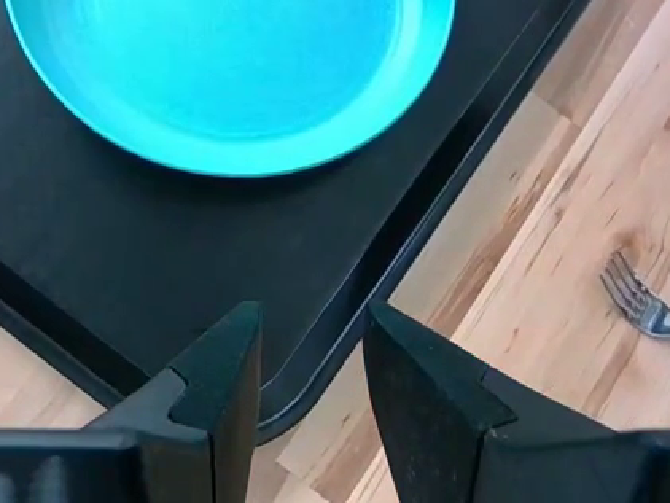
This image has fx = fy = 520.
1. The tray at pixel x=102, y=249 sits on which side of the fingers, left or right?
Left
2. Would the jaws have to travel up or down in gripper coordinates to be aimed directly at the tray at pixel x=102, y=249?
Down
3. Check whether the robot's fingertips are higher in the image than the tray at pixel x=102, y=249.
No
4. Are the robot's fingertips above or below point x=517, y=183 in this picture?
Below
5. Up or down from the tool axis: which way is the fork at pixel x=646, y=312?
Down
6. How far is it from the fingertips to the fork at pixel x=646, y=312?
About 307 mm
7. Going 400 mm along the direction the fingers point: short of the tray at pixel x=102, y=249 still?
No
